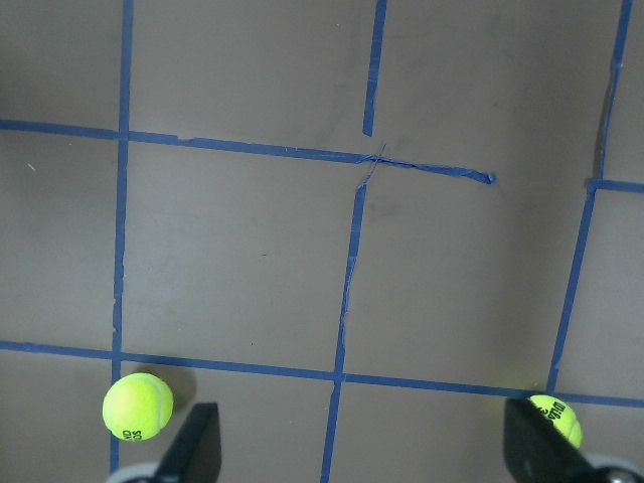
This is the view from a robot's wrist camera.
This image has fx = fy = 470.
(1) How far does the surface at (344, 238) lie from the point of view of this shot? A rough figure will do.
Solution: ~19 inches
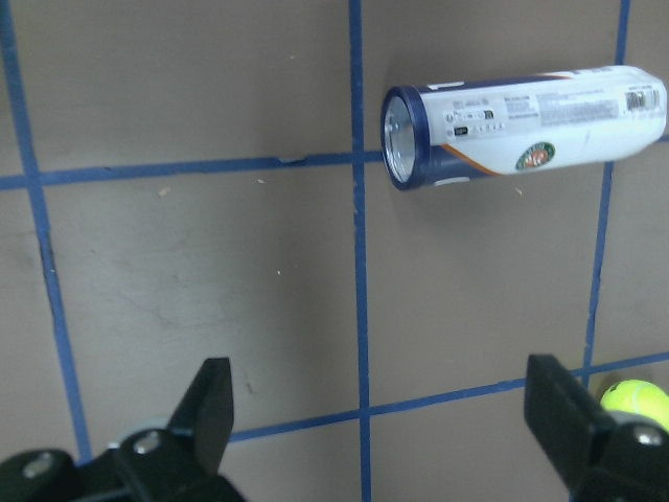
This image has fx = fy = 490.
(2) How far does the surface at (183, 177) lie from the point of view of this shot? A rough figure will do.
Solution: ~14 inches
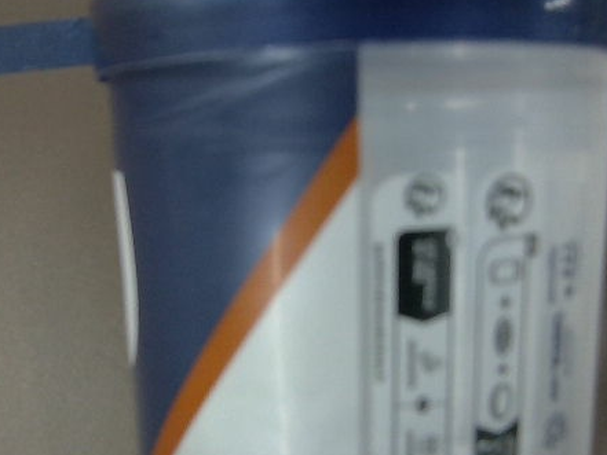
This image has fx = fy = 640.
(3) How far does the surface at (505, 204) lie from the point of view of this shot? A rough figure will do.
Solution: ~3 inches
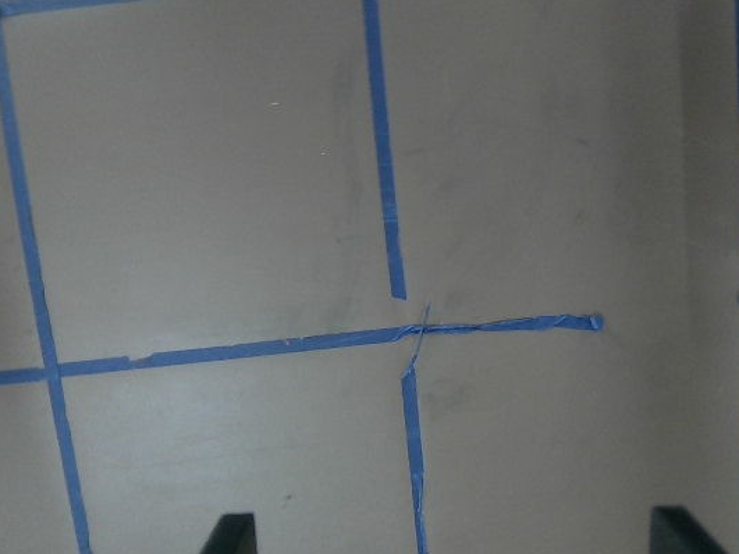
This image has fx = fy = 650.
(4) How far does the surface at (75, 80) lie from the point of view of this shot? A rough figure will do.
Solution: ~17 inches
